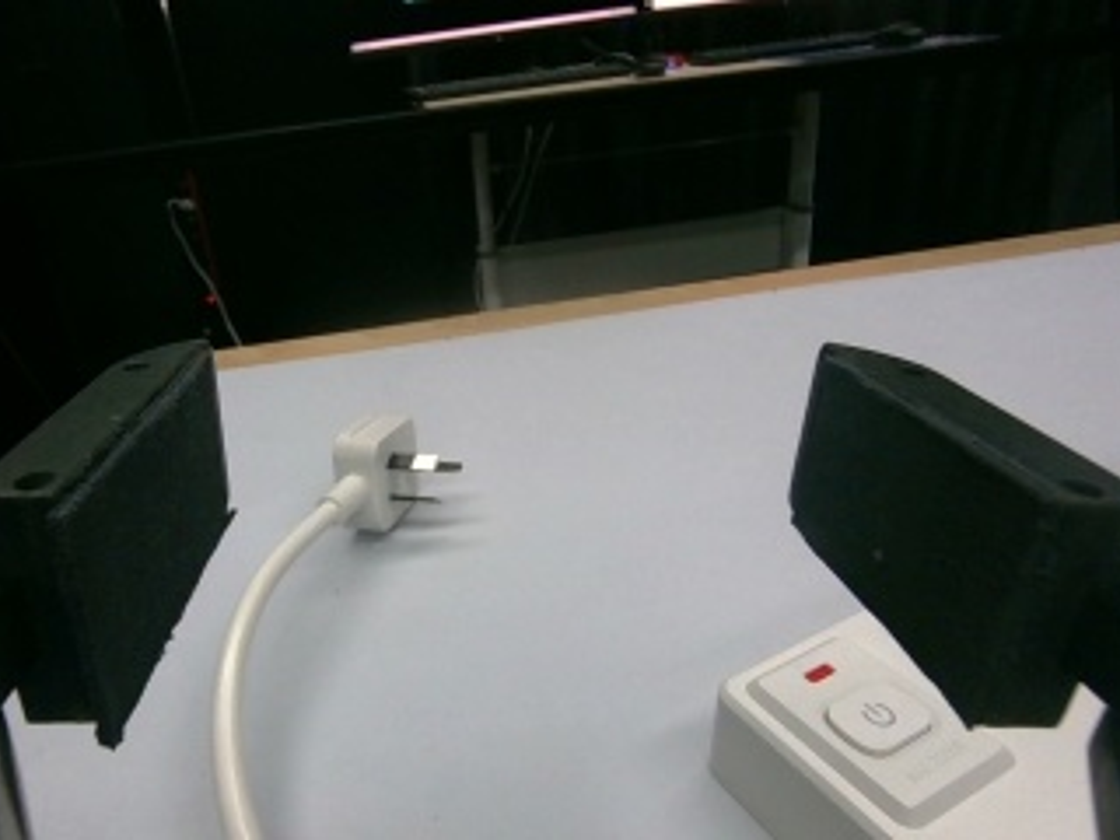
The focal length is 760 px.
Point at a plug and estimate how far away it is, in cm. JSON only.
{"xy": [376, 449], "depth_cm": 25.8}
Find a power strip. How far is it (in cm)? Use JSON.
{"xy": [848, 761], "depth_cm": 13.8}
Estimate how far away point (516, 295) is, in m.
1.997
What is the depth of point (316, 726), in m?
0.197
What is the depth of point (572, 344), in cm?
42.9
